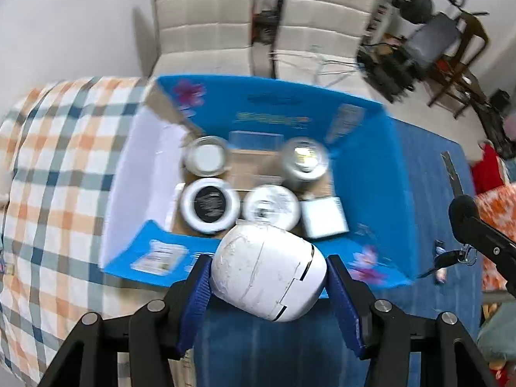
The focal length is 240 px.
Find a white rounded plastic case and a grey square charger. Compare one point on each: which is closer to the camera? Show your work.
White rounded plastic case: at (267, 276), depth: about 10.5 cm
Grey square charger: at (323, 217), depth: about 30.8 cm
Depths: 10.5 < 30.8
Closer to the camera: white rounded plastic case
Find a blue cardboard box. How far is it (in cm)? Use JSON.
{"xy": [375, 149], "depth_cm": 30.6}
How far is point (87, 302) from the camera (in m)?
0.252
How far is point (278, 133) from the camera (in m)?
0.346
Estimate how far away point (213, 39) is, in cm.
81.8
